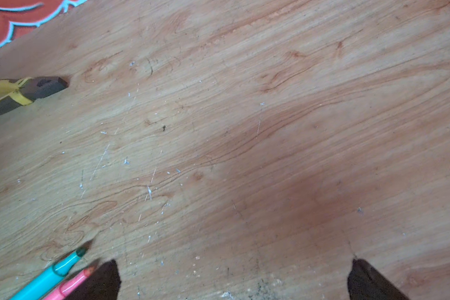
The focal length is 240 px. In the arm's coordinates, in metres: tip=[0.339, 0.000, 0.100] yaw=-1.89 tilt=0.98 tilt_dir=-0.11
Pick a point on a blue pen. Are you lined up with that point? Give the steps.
Blue pen: at (23, 299)
Spot straight below the gripper: (269, 271)
Gap right in the picture ≈ -0.200 m
Gap up in the picture ≈ -0.018 m
Picture right, in the arm's axes = (cos(yaw), sin(yaw)) = (cos(-1.89), sin(-1.89)) = (-0.314, -0.949)
Picture up, in the arm's axes = (-sin(yaw), cos(yaw)) = (0.949, -0.314)
Move = gap right × picture right + gap up × picture up = -0.200 × (-0.314, -0.949) + (-0.018) × (0.949, -0.314) = (0.046, 0.195) m
New position = tip + move = (0.339, 0.000) + (0.046, 0.195) = (0.385, 0.195) m
Distance to move = √(0.046² + 0.195²) = 0.200 m
Lined up (within 0.02 m)? 0.200 ≥ 0.02, so no
